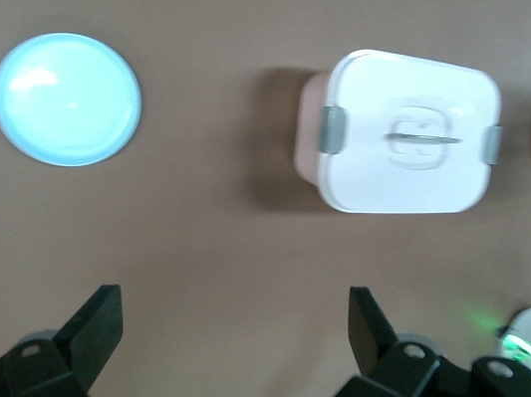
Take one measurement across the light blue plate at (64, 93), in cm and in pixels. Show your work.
Physical span ≈ 18.5 cm
Edges: (66, 33), (66, 165)
Apparent span = 165 - 33 = 132 px
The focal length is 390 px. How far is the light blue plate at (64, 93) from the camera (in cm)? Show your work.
Depth = focal length * physical span / apparent span = 390 * 18.5 / 132 = 54.7 cm
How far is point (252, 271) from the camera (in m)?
0.698
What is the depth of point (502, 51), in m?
0.840
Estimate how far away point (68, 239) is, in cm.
58.2
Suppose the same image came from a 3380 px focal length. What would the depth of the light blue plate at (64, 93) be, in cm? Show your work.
Depth = focal length * physical span / apparent span = 3380 * 18.5 / 132 = 473.7 cm
